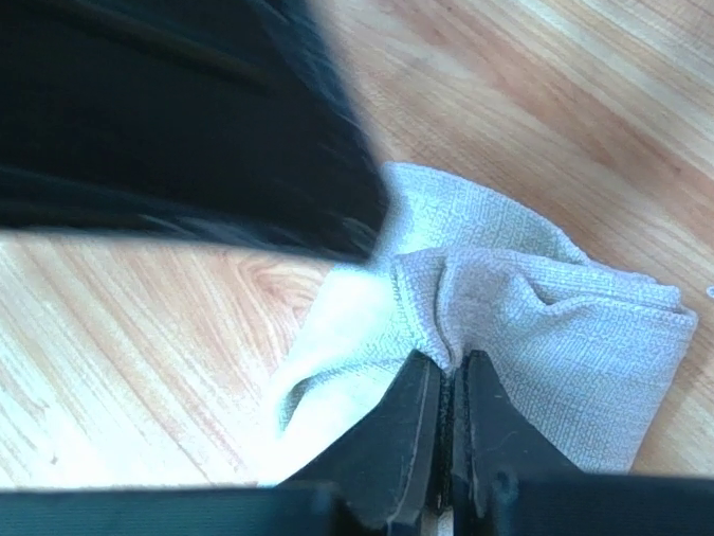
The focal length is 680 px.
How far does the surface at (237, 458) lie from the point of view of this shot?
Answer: 20.4 centimeters
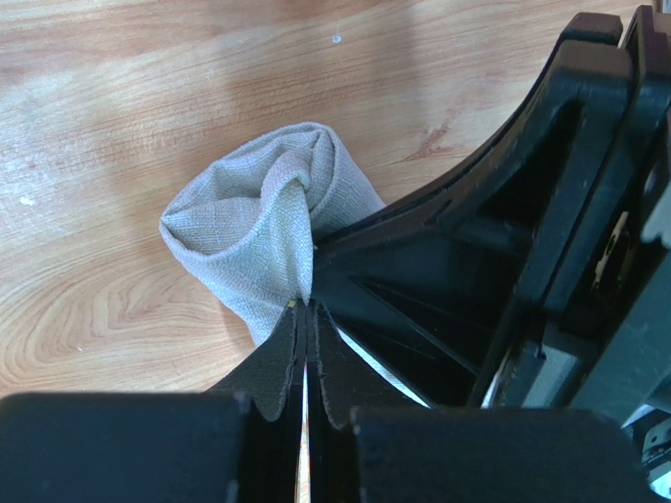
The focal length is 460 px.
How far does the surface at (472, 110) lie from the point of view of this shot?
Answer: 20.0 centimeters
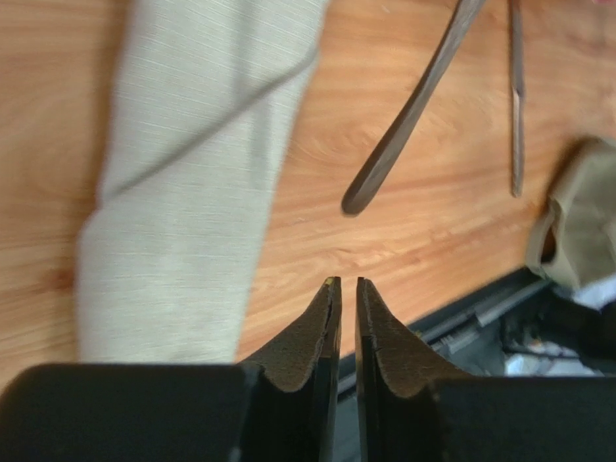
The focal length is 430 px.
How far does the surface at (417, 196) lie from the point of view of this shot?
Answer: 34.5 centimeters
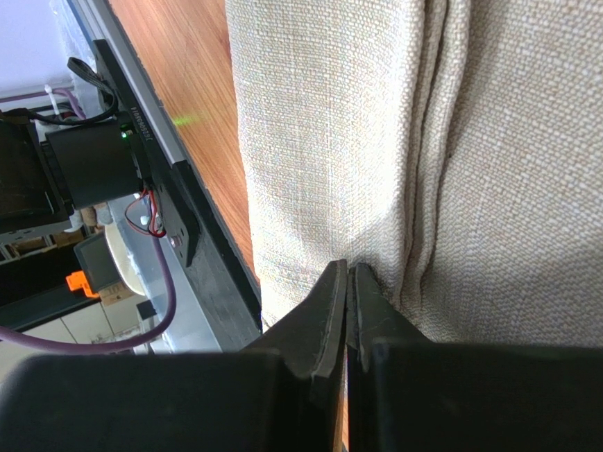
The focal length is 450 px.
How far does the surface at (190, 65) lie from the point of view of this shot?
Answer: 23.7 centimeters
